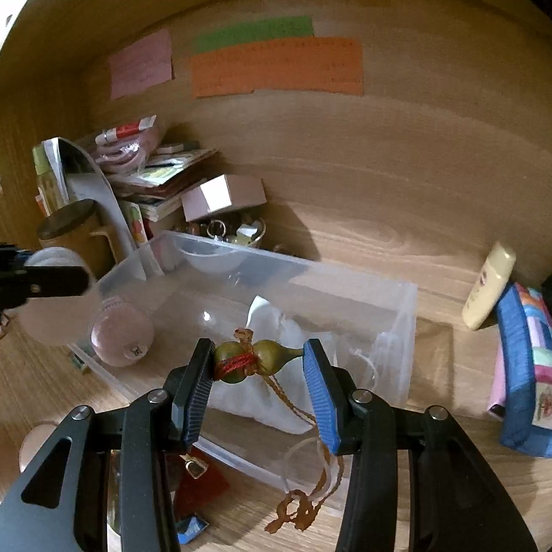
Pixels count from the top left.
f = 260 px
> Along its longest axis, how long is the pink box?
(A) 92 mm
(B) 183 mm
A
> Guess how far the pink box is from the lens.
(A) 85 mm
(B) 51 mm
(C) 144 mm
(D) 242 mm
D
